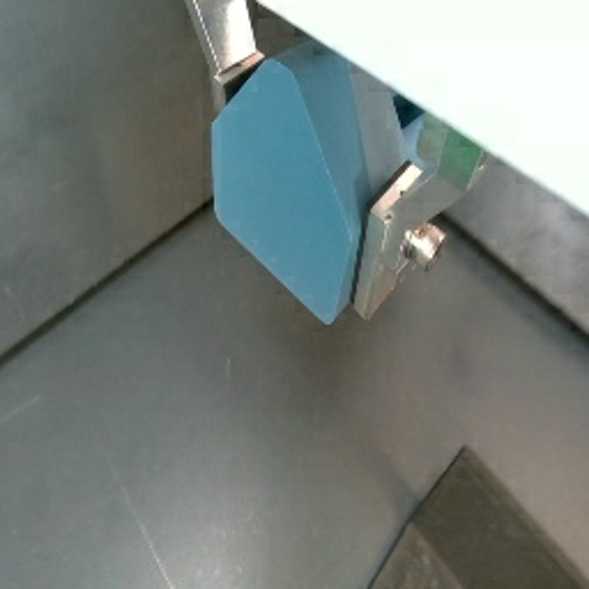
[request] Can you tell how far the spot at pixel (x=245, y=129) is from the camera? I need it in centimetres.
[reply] 12.5cm from the camera.
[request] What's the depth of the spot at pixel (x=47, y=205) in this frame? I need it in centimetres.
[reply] Roughly 21.7cm.
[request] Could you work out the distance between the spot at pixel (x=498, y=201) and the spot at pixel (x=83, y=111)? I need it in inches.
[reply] Roughly 10.9in.
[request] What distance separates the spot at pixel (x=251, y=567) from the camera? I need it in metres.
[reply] The depth is 0.176m.
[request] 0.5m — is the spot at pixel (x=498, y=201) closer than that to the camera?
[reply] yep
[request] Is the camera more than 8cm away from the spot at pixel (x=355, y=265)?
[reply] yep
